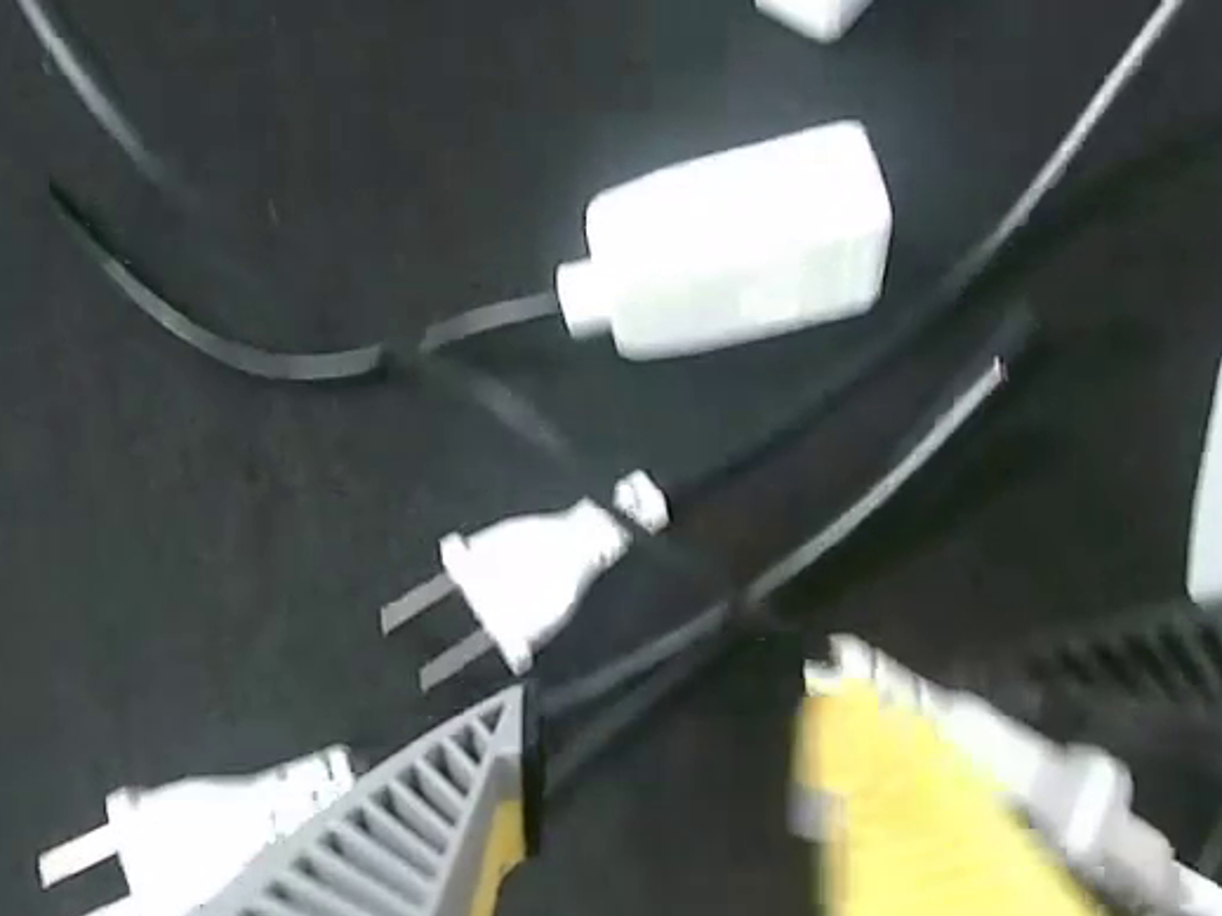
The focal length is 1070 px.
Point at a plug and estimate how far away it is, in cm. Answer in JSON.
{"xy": [759, 241], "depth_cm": 17.5}
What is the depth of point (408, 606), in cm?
18.2
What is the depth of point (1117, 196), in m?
0.199
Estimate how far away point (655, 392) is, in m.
0.197
